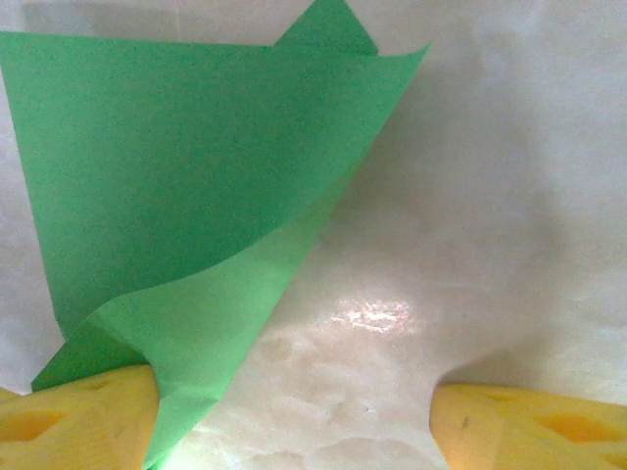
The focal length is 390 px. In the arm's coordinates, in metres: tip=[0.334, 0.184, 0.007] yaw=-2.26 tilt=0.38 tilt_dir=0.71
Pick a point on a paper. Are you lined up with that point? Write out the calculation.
Paper: pixel (187, 176)
Going straight down, the gripper lands at: (319, 377)
Error right in the picture ~ -0.029 m
Error up in the picture ~ 0.049 m
Picture right, in the arm's axes = (cos(yaw), sin(yaw)) = (cos(-2.26), sin(-2.26)) = (-0.636, -0.772)
Picture up, in the arm's axes = (-sin(yaw), cos(yaw)) = (0.772, -0.636)
Move = error right * picture right + error up * picture up = -0.029 * (-0.636, -0.772) + 0.049 * (0.772, -0.636) = (0.056, -0.009) m
Goal = tip + move = (0.334, 0.184) + (0.056, -0.009) = (0.390, 0.175) m
Distance to move = sqrt(0.056**2 + (-0.009)**2) = 0.057 m
Lined up (within 0.02 m)? 0.057 >= 0.02, so no
